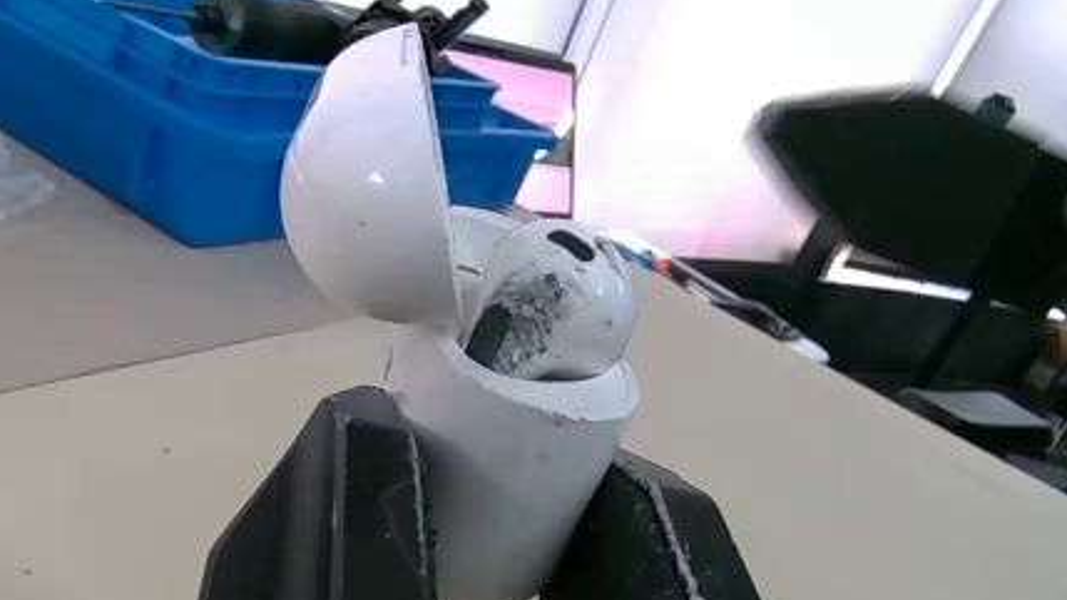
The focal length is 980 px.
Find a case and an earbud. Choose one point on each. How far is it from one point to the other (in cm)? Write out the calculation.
Case: pixel (478, 444), depth ≈ 7.8 cm
Earbud: pixel (550, 302), depth ≈ 7.9 cm
Gap in the image plane ≈ 1.3 cm
Depth gap = 7.9 - 7.8 = 0.1 cm
Distance = sqrt(gap in the image plane^2 + depth gap^2) = sqrt(1.3^2 + 0.1^2) = 1.3 cm
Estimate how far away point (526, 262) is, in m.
0.080
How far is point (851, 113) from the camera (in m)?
0.153
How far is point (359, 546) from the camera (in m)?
0.067
